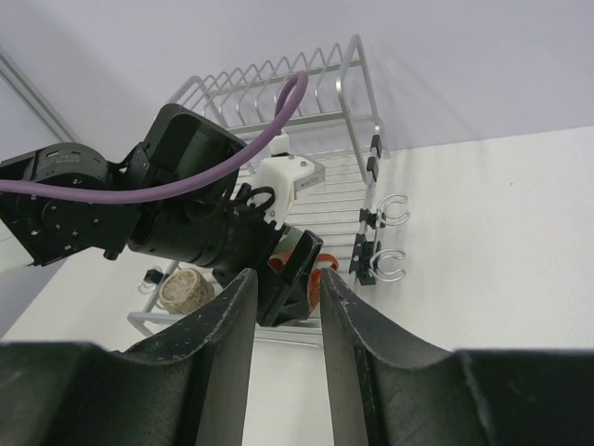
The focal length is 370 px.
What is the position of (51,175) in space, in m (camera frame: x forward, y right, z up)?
(0.224, -0.153, 0.032)

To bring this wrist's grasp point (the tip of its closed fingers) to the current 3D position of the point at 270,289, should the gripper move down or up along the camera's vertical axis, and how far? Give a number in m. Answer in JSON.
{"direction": "down", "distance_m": 0.039}

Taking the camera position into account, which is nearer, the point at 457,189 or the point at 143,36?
the point at 457,189

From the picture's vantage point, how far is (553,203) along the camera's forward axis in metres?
0.50

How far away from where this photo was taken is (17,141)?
2.592ft

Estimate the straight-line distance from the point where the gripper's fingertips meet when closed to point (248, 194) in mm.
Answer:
200

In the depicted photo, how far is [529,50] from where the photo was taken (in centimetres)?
52.1

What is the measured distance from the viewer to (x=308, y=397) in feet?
1.39

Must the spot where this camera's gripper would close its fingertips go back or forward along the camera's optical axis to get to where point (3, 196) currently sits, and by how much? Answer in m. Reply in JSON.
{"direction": "forward", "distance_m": 0.068}

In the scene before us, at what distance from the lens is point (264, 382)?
0.45 meters

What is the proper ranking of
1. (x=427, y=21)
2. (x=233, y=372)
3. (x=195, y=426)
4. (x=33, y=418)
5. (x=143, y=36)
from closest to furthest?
(x=33, y=418)
(x=195, y=426)
(x=233, y=372)
(x=427, y=21)
(x=143, y=36)

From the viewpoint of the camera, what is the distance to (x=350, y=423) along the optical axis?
0.245 feet

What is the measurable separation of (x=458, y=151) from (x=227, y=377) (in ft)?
2.14

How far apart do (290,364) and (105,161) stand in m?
0.32

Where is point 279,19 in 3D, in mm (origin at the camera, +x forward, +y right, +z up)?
(573, -27, 327)

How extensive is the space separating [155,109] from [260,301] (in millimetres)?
592

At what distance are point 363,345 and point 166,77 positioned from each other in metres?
0.75

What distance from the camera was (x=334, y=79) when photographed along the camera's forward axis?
1.994 feet

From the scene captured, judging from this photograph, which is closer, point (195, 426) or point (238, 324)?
point (195, 426)

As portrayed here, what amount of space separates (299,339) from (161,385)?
450 mm

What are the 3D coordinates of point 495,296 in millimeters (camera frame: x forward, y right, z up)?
(433, 238, -85)

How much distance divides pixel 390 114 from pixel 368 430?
2.122 ft

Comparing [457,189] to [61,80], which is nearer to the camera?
[457,189]

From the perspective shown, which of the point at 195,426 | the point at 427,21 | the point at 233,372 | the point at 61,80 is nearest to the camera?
the point at 195,426

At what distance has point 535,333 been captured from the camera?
0.39 meters

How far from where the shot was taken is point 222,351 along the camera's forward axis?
0.246 ft

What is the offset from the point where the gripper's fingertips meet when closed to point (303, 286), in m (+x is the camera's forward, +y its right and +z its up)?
(0.219, 0.010, -0.041)
